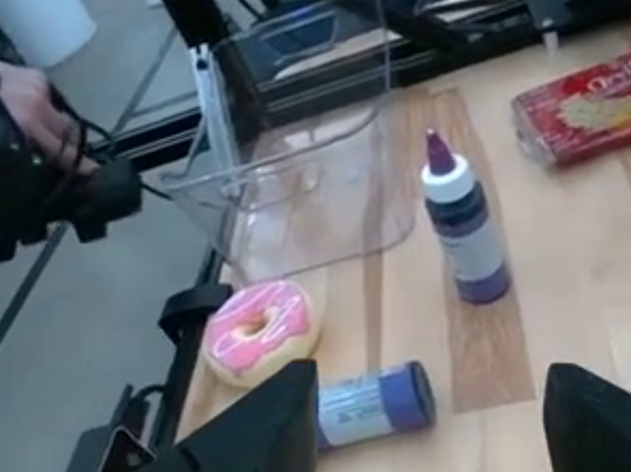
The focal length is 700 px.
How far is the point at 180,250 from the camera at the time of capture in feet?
8.092

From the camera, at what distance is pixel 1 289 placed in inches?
109.34

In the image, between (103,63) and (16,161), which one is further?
(103,63)

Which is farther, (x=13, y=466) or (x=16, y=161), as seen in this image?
(x=13, y=466)

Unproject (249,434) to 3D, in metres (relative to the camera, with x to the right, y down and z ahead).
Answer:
(-0.007, 0.022, 0.078)

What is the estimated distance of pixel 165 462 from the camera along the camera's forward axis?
0.071 meters

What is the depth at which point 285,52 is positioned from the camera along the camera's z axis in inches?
27.06

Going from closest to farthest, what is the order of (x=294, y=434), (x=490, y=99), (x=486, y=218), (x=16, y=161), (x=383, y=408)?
(x=294, y=434) < (x=383, y=408) < (x=486, y=218) < (x=16, y=161) < (x=490, y=99)

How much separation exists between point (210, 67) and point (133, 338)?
162.1 centimetres

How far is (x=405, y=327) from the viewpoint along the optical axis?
1.462 ft

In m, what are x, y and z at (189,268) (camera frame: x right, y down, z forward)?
(-0.418, 0.111, 2.360)

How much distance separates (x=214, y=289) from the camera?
551 millimetres

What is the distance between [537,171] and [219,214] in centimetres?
23.7

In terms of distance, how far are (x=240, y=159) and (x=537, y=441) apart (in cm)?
43.0

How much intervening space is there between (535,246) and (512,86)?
22.4cm

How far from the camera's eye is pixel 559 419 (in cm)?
9.7

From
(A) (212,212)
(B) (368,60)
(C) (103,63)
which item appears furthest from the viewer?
(C) (103,63)

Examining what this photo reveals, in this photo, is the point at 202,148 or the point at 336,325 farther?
the point at 202,148

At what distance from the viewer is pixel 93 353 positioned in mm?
2194

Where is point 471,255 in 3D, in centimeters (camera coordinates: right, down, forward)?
(9.4, 1.2, 41.0)

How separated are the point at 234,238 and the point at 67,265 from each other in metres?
2.383

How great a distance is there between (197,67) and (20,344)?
1998 millimetres

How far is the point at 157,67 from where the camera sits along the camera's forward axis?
3.903 meters
